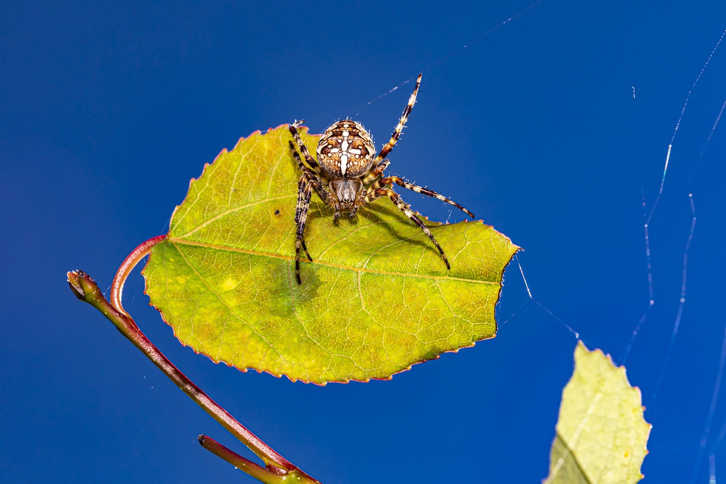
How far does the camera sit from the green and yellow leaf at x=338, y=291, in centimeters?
Approx. 7.2 cm

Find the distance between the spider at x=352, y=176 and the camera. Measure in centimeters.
Approx. 10.1 cm

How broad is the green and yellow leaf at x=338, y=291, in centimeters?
Approx. 2.7 cm

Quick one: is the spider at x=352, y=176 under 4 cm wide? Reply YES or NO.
YES

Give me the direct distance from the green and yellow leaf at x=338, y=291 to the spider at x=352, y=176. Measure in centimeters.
Approx. 3.3 cm

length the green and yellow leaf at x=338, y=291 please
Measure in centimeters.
Approx. 3.8 cm

